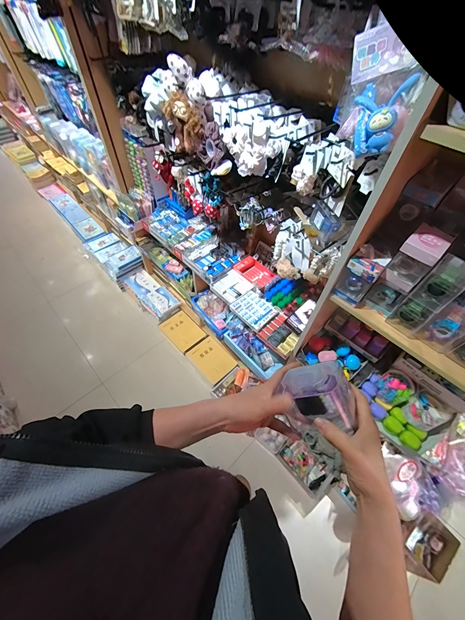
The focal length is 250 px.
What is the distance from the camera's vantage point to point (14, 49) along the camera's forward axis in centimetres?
157.7

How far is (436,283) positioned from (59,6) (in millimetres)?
1315

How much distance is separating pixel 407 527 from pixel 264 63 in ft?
5.525

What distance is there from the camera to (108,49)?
938 mm

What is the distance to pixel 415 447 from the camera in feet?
2.404

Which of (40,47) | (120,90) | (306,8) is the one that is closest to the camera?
(306,8)

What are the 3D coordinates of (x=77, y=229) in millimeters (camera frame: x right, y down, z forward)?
(-1315, -683, 2135)

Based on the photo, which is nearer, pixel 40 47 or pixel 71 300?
pixel 40 47

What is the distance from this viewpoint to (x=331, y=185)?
0.605 meters

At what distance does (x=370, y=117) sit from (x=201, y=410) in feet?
1.711

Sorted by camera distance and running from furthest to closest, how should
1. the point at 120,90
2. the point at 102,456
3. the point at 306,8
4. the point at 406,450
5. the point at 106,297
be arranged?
the point at 106,297 → the point at 120,90 → the point at 406,450 → the point at 306,8 → the point at 102,456

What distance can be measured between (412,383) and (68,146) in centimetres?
226.2

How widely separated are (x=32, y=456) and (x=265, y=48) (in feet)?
2.819

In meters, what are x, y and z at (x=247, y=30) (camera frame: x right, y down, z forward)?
(0.035, -0.643, 0.580)

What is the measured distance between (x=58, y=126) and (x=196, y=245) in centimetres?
138.8

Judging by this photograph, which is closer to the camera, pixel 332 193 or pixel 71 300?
pixel 332 193

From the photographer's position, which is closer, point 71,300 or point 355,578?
point 355,578

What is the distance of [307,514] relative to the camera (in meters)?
1.158

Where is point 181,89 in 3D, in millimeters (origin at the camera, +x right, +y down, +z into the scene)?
(-137, -595, 681)

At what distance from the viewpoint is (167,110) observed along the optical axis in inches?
28.38

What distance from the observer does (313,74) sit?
0.673 metres

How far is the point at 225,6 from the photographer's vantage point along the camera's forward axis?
2.034 feet

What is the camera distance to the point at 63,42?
1.099 metres
